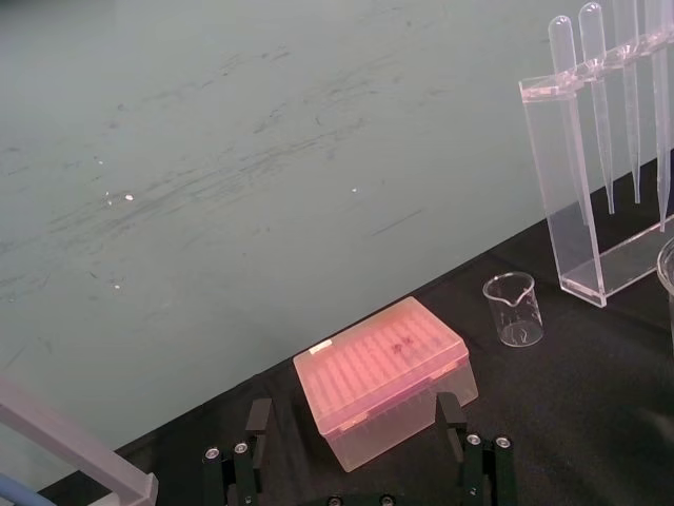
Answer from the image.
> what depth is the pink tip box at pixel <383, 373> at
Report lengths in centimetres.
29.6
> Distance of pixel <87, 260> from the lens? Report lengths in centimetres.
58.1
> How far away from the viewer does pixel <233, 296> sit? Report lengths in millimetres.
660
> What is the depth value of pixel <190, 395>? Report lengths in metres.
0.689
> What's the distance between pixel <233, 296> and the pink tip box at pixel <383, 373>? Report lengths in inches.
16.3
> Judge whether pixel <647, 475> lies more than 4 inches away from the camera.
yes
